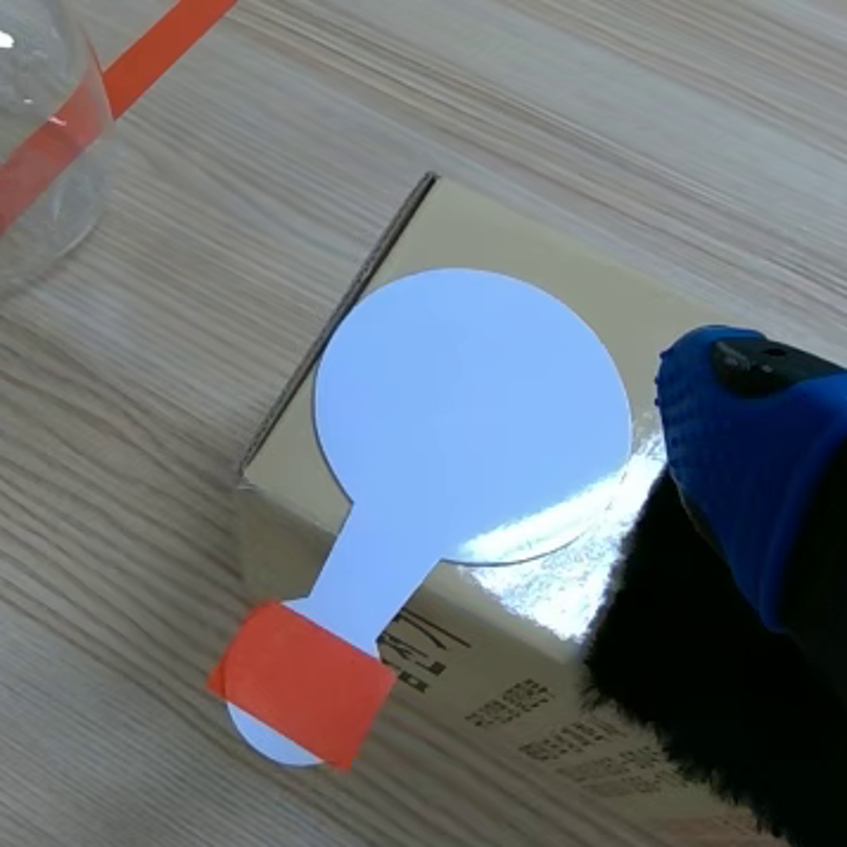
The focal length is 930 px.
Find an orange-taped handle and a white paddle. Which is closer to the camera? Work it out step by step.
Orange-taped handle: pixel (307, 684), depth ≈ 17.1 cm
White paddle: pixel (470, 416), depth ≈ 20.1 cm
Compare the depths: 17.1 < 20.1
Closer: orange-taped handle
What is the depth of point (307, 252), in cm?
34.3
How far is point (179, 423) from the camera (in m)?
0.306
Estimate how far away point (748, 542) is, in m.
0.099
